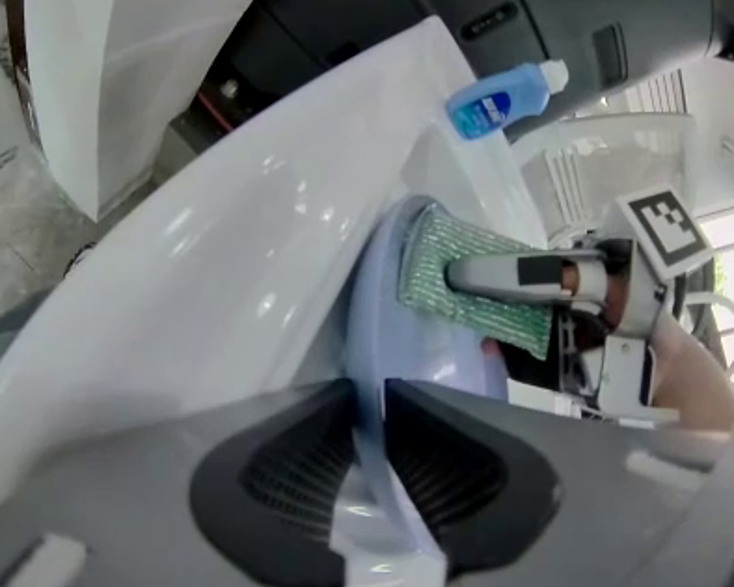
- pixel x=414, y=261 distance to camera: 0.191 m
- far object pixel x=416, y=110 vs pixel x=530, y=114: pixel x=530, y=114
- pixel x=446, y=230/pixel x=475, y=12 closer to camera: pixel x=446, y=230
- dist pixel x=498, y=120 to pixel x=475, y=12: 0.222 m
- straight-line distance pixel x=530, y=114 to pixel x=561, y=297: 0.177 m
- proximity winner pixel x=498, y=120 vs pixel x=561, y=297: pixel x=561, y=297
